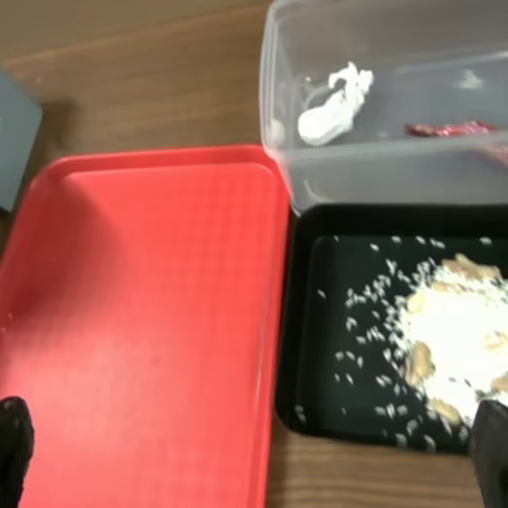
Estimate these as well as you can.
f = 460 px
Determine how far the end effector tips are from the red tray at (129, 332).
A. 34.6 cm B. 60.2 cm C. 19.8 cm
A
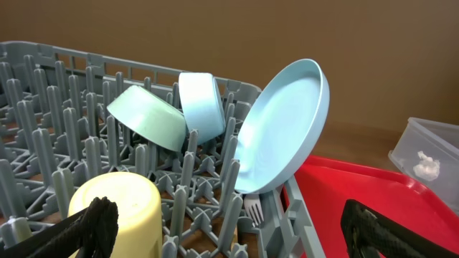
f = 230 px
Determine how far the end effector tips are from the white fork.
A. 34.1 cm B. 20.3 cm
B
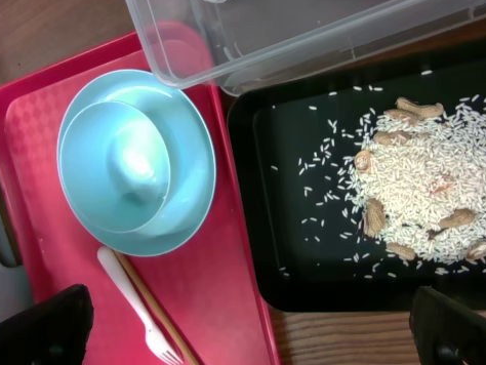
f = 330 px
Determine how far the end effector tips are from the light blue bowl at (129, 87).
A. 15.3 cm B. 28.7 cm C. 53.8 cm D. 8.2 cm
B
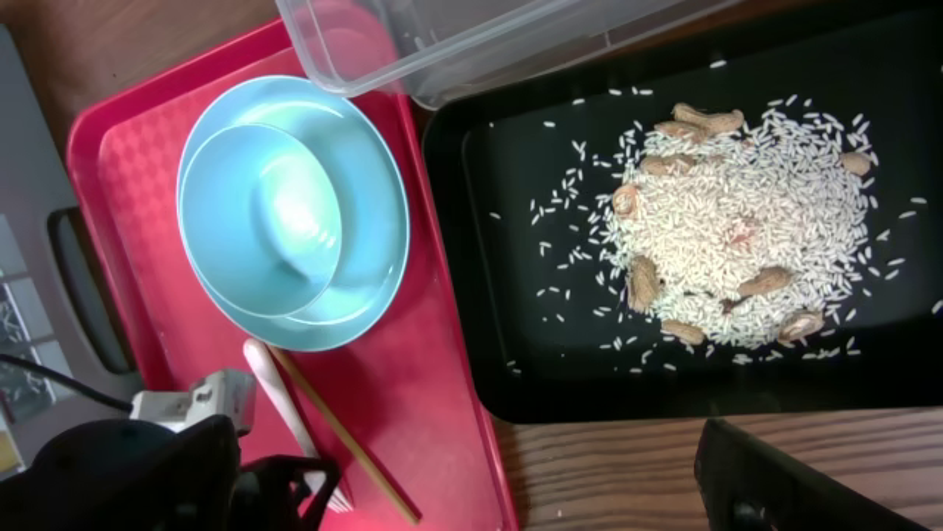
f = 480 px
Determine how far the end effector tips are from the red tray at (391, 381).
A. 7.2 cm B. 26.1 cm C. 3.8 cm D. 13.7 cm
B
